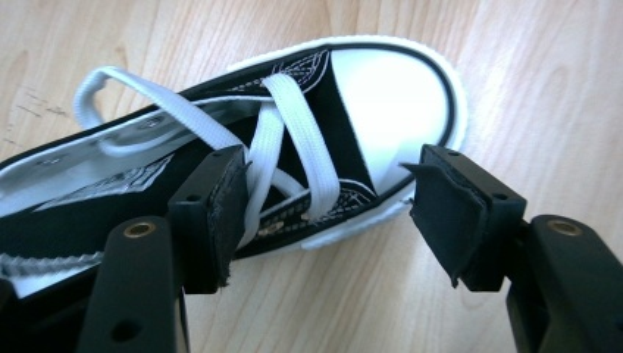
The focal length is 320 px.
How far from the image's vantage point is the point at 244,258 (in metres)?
0.161

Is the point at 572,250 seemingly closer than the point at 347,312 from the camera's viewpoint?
Yes

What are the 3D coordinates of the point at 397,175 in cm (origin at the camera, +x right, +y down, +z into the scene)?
(4.3, -0.1, 15.8)

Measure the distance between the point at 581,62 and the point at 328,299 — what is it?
17.4 centimetres

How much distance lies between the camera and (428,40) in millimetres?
167

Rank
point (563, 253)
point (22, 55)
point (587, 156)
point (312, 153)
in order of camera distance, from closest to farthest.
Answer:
point (563, 253) < point (312, 153) < point (587, 156) < point (22, 55)

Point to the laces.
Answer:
(290,140)

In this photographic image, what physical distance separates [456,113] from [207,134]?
0.393ft

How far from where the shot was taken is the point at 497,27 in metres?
0.164

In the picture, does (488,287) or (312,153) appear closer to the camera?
(488,287)

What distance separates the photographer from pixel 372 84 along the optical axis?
164mm

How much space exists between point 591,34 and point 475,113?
0.069 m

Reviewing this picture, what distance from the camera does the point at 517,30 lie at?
0.163m

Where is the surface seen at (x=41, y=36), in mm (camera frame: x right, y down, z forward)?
(-163, -85, 192)

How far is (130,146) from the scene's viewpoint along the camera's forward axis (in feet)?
0.430

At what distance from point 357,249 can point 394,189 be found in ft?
0.118

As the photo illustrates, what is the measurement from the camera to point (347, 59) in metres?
0.167

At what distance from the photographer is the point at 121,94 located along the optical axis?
183 mm
